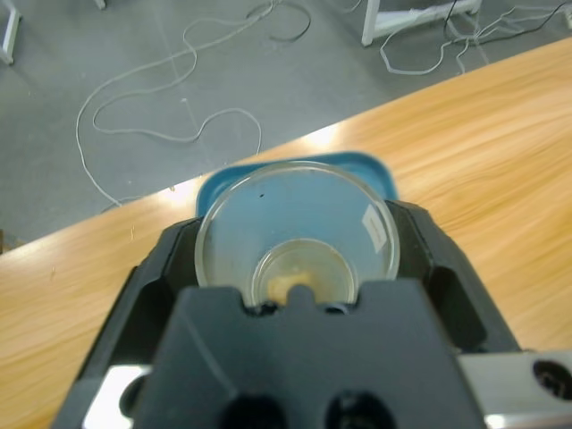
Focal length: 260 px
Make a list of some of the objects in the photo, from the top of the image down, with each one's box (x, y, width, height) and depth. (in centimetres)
- white metal frame: [362, 0, 120, 46]; 141.0 cm
- blue plastic tray: [196, 152, 203, 64]; 23.7 cm

